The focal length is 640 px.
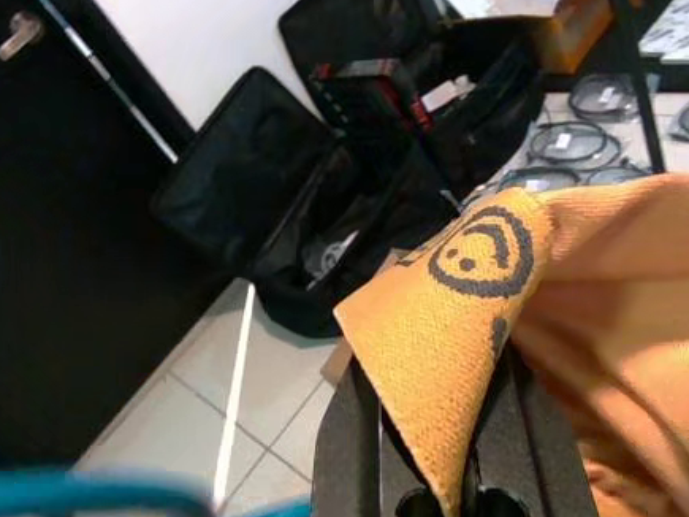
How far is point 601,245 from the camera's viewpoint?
96 mm

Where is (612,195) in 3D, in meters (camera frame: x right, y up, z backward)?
(0.040, 0.009, -0.093)

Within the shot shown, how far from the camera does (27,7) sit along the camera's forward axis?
120.0 cm

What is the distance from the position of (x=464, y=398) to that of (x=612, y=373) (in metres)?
0.045

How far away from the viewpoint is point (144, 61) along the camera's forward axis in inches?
48.78

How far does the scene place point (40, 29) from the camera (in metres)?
1.220

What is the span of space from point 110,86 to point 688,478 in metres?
1.384

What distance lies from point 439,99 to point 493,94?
19.5 cm

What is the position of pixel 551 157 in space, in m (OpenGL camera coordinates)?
(0.443, 0.215, -1.337)

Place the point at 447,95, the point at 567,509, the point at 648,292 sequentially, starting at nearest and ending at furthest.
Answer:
the point at 567,509 → the point at 648,292 → the point at 447,95

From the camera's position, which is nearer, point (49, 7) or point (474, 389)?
point (474, 389)

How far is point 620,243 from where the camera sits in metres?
0.092

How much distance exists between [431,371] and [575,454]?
0.73 inches

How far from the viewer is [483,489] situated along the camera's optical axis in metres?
0.073

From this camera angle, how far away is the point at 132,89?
1.255 m

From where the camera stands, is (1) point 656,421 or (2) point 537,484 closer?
(2) point 537,484

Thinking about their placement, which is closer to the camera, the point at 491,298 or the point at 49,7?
the point at 491,298

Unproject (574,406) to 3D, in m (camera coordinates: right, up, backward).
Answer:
(0.042, -0.027, -0.116)

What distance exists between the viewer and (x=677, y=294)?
102mm

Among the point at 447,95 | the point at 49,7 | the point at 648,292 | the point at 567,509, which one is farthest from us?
the point at 447,95

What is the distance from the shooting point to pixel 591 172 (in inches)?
49.62

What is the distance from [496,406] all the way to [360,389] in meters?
0.017

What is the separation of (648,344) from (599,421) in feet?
0.066
